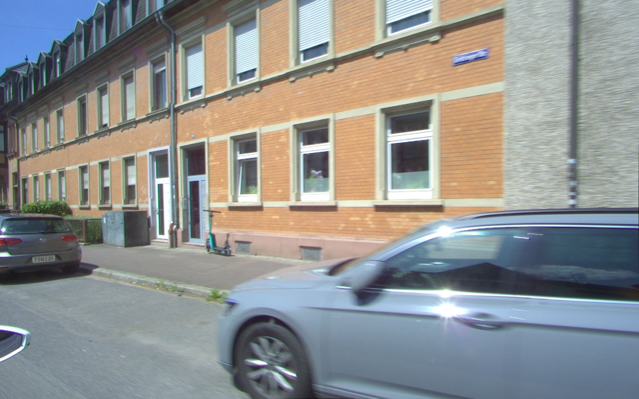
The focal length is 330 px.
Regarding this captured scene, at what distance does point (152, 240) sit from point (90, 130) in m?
7.59

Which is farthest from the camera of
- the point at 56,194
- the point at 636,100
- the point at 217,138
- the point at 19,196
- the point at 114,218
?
the point at 19,196

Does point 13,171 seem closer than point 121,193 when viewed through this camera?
No

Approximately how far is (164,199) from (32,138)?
16.4 m

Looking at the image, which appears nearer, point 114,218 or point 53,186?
point 114,218

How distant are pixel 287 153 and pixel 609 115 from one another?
6.31 metres

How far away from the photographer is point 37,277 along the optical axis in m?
7.68

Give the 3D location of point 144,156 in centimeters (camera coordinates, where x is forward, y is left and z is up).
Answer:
(1269, 681, 185)

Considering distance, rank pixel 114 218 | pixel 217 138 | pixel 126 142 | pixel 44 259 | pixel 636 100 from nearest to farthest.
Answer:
pixel 636 100
pixel 44 259
pixel 217 138
pixel 114 218
pixel 126 142

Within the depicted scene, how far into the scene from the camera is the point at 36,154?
20.6 metres

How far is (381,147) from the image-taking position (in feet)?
23.0

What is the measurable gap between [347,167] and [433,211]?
2156 millimetres

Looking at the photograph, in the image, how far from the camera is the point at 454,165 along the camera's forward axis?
20.3 ft

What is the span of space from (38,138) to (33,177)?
262 centimetres

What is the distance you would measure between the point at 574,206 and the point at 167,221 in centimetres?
1191

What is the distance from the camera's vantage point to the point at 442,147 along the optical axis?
20.6 feet

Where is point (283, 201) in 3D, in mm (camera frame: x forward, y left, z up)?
(8574, 953, 111)

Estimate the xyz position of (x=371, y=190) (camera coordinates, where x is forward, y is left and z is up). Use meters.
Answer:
(7.13, -1.13, 0.31)

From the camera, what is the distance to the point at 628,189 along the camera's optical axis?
4.85 m

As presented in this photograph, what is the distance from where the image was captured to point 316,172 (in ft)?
28.3

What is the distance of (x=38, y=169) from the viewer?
2071cm

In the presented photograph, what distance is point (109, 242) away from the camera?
12402 millimetres

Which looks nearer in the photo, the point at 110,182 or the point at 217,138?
the point at 217,138
